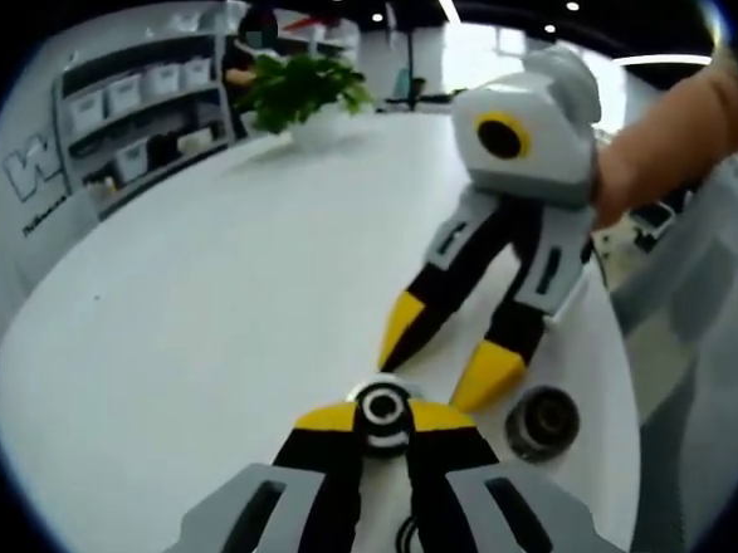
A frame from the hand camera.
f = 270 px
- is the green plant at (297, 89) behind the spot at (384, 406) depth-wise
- Yes
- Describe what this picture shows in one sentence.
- Two grippers with yellow-tipped black fingers work over a white table, one of them around a small round metallic part with another cylindrical part nearby, while a leafy plant and shelves of white bins stand in the background.
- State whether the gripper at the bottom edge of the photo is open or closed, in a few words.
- Partly open, around a round object
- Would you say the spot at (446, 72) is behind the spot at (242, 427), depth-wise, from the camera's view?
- Yes
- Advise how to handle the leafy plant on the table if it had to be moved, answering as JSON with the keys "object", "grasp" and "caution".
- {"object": "leafy green plant in a white pot", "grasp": "hold the pot by its sides rather than the leaves", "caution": "keep it upright and move it slowly so the leaves aren't damaged and nothing spills"}
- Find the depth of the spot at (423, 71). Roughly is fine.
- 3.69 meters
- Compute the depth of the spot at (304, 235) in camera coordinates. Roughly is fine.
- 0.29 meters
